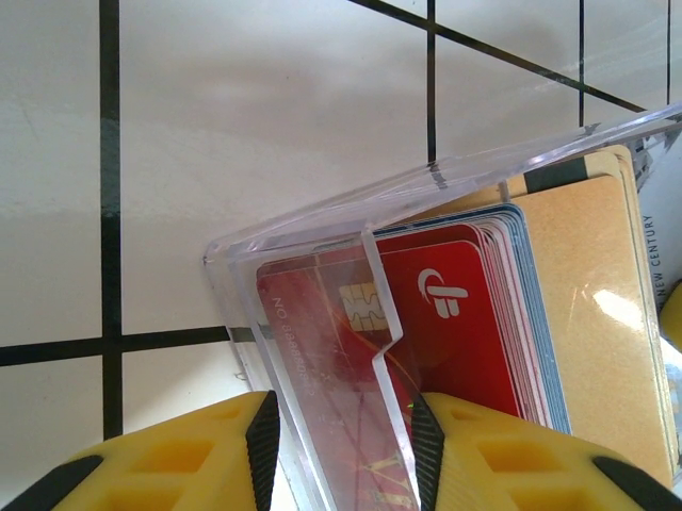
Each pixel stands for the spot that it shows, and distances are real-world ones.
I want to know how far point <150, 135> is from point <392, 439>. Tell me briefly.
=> Approximately 0.086 meters.
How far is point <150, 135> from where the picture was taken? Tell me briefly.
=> Close to 0.098 meters.
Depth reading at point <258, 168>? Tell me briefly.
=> Estimated at 0.113 meters.
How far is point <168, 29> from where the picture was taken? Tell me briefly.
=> 0.100 meters or so.
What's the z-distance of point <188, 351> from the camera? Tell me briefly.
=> Looks like 0.103 meters.
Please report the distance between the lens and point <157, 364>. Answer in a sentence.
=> The depth is 0.100 meters.
